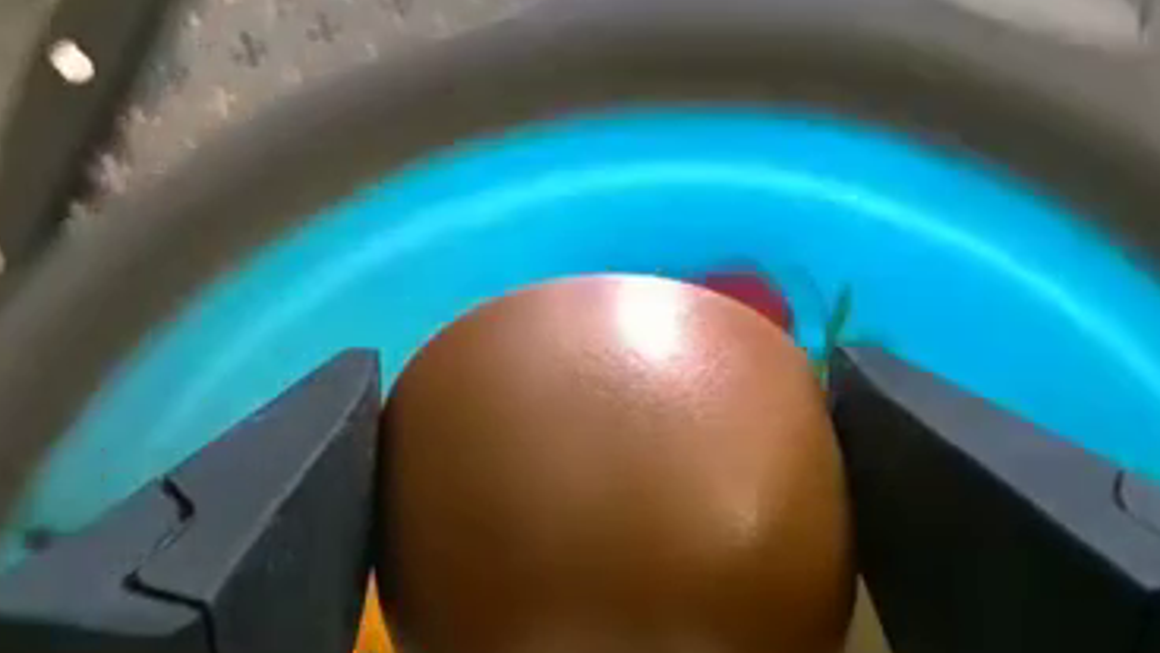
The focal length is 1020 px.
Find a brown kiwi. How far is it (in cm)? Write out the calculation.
Pixel: (613, 493)
Edge pixels: (382, 525), (849, 525)
Apparent size = 849 - 382 = 467 px
Physical size ≈ 4.2 cm
Distance = focal length · physical size / apparent size = 1020 · 4.2 / 467 = 9.2 cm
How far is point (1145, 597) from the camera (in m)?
0.059
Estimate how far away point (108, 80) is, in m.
0.191
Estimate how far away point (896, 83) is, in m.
0.124
